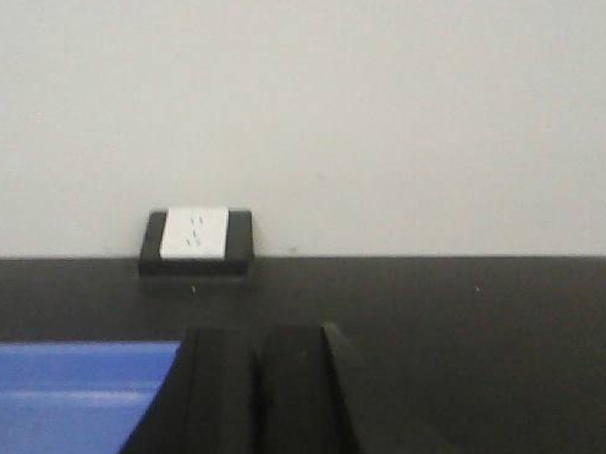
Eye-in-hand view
To pick up the white wall socket seen at (194, 230), how wide is it across in inches?
Answer: 3 inches
which is deeper the white wall socket seen at (194, 230) or the blue tray seen at (43, 413)
Answer: The white wall socket sits farther back.
